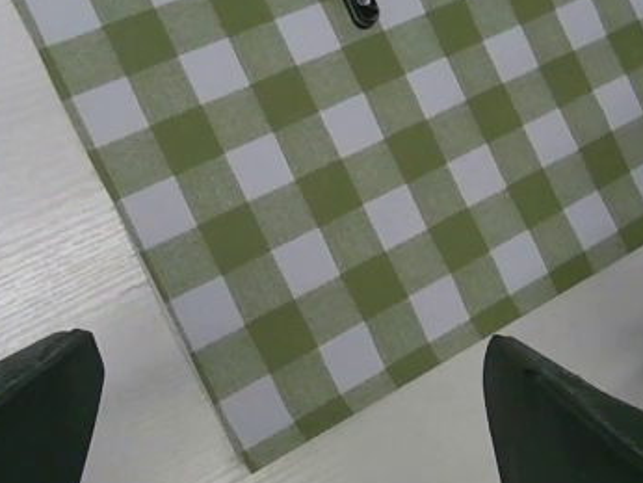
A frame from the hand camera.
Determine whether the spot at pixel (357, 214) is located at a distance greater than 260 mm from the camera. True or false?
true

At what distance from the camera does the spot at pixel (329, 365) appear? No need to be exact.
327 mm

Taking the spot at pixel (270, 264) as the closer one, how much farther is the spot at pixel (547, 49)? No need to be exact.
63 mm

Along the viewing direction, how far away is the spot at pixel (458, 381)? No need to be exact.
345 mm

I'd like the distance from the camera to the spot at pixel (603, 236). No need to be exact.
382 mm

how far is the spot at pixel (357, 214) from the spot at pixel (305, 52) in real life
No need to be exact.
80 mm

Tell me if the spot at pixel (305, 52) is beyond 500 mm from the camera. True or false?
false

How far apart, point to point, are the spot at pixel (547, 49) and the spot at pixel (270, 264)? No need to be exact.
191 mm

